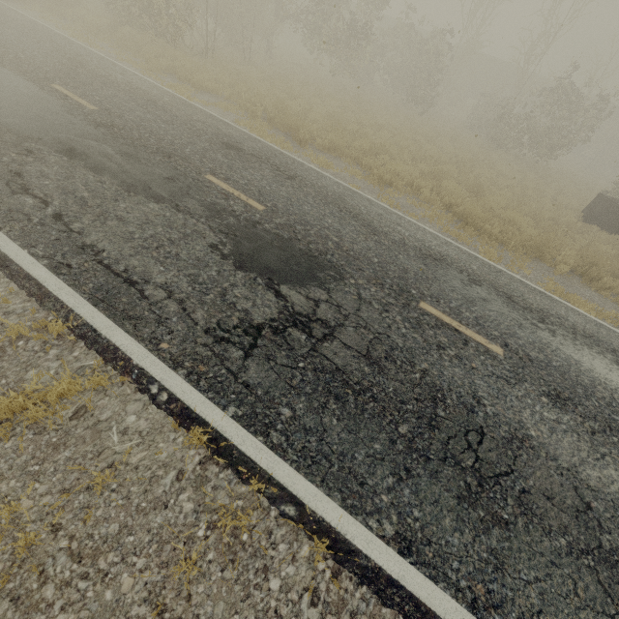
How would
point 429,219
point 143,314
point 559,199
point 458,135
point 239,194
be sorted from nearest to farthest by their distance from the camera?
point 143,314 < point 239,194 < point 429,219 < point 559,199 < point 458,135

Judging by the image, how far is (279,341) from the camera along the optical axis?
3.95 m

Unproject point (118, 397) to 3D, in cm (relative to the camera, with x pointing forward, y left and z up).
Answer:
(310, 191, -89)

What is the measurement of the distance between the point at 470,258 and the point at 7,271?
8492 mm

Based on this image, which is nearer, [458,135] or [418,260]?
[418,260]

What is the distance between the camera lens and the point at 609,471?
3.93 metres

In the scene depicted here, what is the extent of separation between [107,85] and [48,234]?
23.4 ft

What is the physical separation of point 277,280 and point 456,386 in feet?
9.71

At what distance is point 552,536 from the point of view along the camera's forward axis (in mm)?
3170

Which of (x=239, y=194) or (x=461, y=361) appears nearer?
(x=461, y=361)

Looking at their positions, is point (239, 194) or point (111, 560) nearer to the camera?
point (111, 560)

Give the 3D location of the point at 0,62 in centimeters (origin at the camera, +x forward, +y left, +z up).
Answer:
(756, 755, 604)

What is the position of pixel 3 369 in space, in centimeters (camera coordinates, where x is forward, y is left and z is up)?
(302, 298, -59)

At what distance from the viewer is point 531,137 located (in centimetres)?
2006

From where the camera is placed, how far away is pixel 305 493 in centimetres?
286

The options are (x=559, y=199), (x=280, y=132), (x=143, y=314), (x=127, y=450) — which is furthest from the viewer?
(x=559, y=199)

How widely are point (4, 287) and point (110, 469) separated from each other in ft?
8.61

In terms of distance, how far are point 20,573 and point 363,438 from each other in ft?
9.47

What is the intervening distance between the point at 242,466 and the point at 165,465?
0.69m

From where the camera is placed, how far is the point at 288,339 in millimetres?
4008

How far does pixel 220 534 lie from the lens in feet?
8.50

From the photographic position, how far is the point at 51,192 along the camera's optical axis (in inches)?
187

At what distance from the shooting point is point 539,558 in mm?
2990
